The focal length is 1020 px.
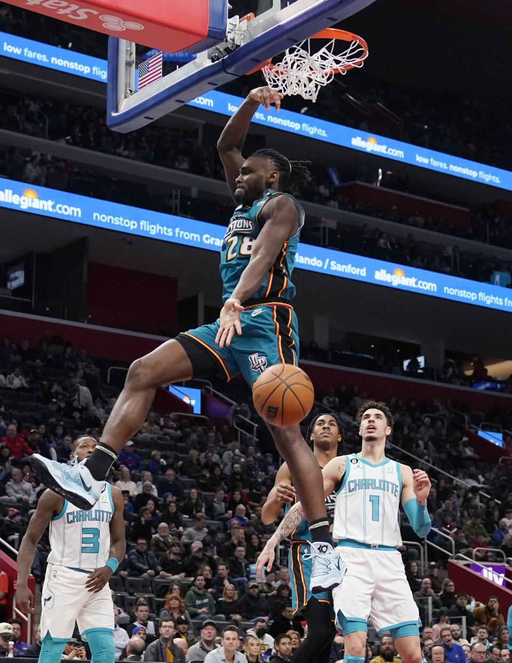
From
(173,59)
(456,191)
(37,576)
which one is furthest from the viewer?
(456,191)

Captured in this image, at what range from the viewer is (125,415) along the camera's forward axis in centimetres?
516

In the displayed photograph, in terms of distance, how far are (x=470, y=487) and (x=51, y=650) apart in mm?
17775

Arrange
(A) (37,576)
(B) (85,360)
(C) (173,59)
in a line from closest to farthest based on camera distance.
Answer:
(C) (173,59), (A) (37,576), (B) (85,360)

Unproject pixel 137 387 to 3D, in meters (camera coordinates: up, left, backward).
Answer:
(-0.28, 0.60, -5.22)

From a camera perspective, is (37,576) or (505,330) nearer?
(37,576)

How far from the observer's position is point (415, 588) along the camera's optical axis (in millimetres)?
16828

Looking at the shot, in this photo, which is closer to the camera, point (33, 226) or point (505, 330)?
point (33, 226)

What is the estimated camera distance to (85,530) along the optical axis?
7270 millimetres

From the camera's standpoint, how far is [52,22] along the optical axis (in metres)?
27.3

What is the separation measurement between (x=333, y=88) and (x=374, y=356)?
8.77 meters

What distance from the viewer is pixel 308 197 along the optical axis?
28656 mm

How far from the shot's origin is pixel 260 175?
5.93m

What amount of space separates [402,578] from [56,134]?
828 inches

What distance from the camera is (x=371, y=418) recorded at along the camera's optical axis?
6867 mm

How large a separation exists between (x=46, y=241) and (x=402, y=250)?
389 inches

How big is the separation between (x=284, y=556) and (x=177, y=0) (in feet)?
40.7

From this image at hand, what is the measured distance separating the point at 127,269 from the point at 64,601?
2197 cm

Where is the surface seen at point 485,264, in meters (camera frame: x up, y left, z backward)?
(1.97, -6.73, -30.05)

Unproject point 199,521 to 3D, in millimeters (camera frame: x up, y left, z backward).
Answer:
(-2926, 866, -15750)

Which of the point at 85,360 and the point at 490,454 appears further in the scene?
the point at 490,454

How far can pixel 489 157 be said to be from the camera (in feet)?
111

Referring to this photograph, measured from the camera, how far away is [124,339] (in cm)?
2623
